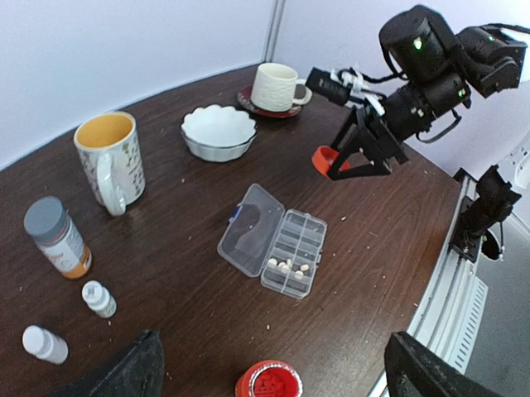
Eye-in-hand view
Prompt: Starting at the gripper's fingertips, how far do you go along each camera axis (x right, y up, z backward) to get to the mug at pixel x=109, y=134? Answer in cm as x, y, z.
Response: (-24.0, 16.0, -26.0)

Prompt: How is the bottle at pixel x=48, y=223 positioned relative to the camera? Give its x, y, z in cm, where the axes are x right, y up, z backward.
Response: (-23.6, -1.7, -22.8)

